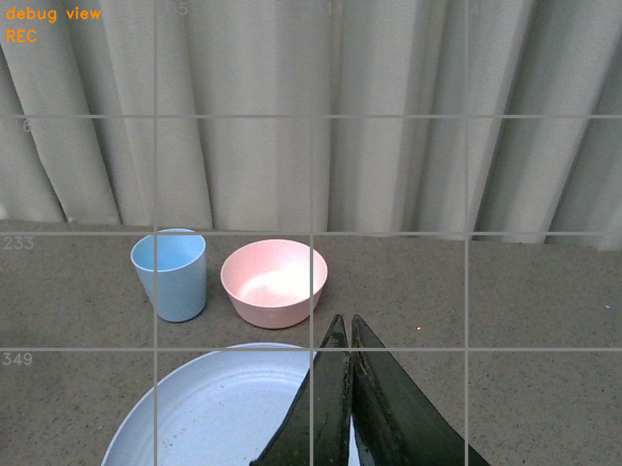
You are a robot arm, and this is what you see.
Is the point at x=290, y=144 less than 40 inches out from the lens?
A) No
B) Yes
B
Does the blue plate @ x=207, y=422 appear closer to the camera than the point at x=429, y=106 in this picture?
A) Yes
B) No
A
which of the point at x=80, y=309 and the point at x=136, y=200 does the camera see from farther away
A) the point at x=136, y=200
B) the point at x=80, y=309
A
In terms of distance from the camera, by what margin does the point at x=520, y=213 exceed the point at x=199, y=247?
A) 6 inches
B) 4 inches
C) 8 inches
A
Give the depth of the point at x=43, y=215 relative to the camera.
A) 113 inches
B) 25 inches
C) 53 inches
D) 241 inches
B
